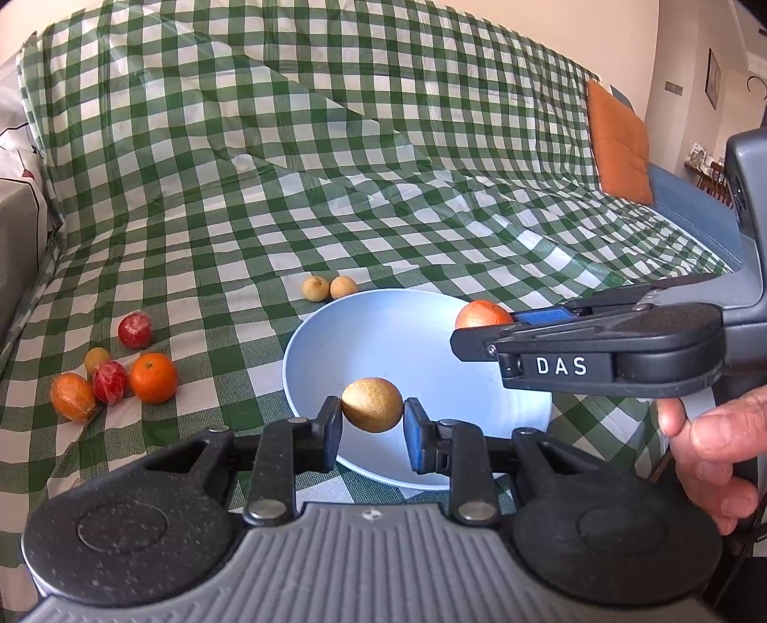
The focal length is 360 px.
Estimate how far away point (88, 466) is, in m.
0.17
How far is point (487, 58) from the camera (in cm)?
65.1
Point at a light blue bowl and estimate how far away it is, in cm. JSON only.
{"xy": [387, 334], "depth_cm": 31.6}
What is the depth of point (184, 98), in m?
0.42
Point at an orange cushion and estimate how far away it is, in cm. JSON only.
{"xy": [619, 132], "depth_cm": 90.4}
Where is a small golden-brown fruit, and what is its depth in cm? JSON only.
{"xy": [371, 403], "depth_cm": 14.3}
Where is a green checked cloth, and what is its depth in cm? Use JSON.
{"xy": [227, 152], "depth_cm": 48.0}
